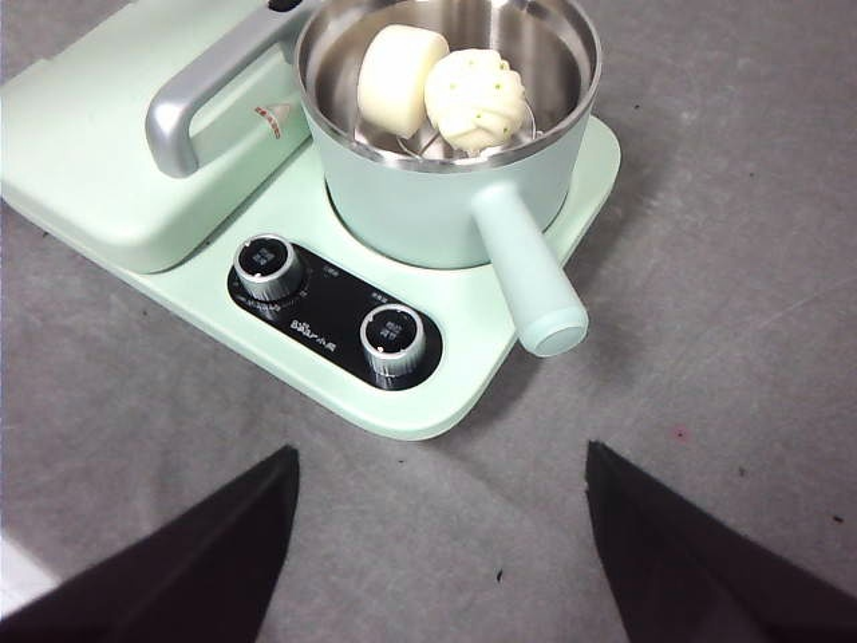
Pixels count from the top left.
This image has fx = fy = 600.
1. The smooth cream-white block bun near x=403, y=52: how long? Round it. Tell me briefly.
Best guess, 6 cm.
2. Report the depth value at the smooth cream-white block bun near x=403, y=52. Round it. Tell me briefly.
It's about 33 cm away.
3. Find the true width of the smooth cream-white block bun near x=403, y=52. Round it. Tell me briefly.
About 4 cm.
